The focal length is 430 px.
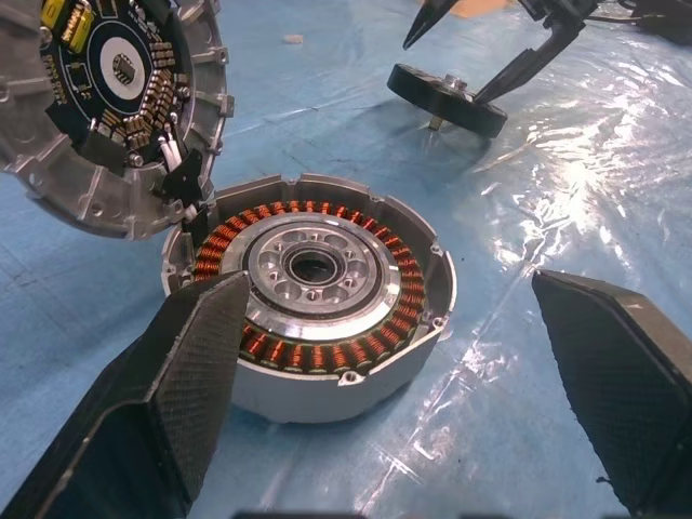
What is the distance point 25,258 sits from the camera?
157 mm

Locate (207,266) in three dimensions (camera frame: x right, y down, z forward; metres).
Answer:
(-0.045, 0.002, 0.135)

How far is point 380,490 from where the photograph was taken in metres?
0.12

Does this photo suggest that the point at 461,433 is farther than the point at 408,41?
No

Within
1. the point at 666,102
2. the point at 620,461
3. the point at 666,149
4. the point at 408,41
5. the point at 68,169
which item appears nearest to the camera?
the point at 620,461

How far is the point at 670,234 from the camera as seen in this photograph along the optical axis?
9.60 inches

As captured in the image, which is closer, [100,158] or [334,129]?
[100,158]

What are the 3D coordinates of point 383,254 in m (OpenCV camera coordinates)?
(0.012, -0.002, 0.148)

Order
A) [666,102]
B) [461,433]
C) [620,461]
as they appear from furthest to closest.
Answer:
[666,102] > [461,433] > [620,461]

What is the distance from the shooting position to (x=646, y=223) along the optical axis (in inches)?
9.76

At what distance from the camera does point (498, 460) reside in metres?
0.14

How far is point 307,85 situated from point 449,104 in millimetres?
106

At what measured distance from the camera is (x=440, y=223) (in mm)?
218

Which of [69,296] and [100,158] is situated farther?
[69,296]

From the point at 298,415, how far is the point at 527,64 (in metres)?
0.24

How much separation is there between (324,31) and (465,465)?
0.40 meters

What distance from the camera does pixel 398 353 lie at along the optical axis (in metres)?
0.11

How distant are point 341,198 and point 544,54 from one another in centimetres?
17.0

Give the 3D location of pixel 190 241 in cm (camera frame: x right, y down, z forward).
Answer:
(-5.3, -0.6, 14.1)

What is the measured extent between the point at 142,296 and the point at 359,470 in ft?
0.32

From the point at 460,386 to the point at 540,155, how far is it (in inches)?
7.79

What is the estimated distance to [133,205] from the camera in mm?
116

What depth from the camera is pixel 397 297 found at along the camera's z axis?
0.14 meters
